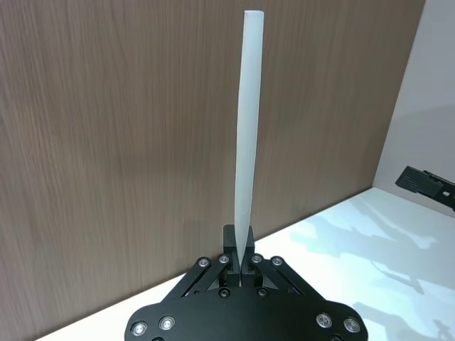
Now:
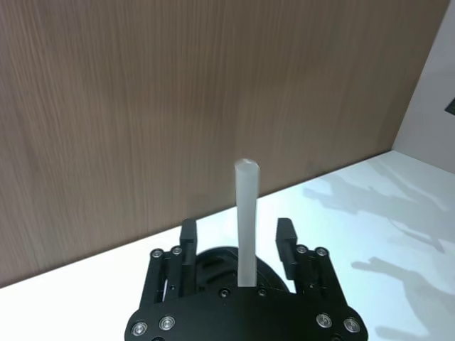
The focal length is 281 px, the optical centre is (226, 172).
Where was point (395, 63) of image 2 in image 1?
[367, 112]
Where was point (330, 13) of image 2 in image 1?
[302, 79]
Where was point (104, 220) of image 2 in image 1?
[100, 280]
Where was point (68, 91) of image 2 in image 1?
[69, 170]
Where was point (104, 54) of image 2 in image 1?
[102, 136]
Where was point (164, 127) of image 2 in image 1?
[156, 191]
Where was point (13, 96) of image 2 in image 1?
[21, 180]
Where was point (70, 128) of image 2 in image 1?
[70, 202]
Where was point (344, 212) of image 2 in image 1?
[329, 255]
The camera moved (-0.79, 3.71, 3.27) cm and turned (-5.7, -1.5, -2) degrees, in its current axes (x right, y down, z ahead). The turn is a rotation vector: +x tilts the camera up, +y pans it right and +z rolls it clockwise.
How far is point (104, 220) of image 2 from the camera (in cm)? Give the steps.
Match in image 1: (100, 280)
Lens distortion: small
With the camera's turn undone = (100, 280) rotated by (5.7, 1.5, 2) degrees = (109, 244)
Disparity in y = 244 - 220 = 24 px
Pixels from centre = 244 - 172 = 72 px
Depth = (focal length · move down - pixels from centre · move ahead) / disparity = (281 · 3.71 - 72 · 3.27) / 24 = (1042.51 - 235.44) / 24 = 807.07 / 24 = 33.6 cm
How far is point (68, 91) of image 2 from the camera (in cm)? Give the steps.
Match in image 1: (69, 170)
Lens distortion: small
With the camera's turn undone = (69, 170) rotated by (5.7, 1.5, 2) degrees = (78, 137)
Disparity in y = 137 - 91 = 46 px
Pixels from centre = 137 - 172 = -35 px
Depth = (focal length · move down - pixels from centre · move ahead) / disparity = (281 · 3.71 - (-35) · 3.27) / 46 = (1042.51 - (-114.45)) / 46 = 1156.96 / 46 = 25.2 cm
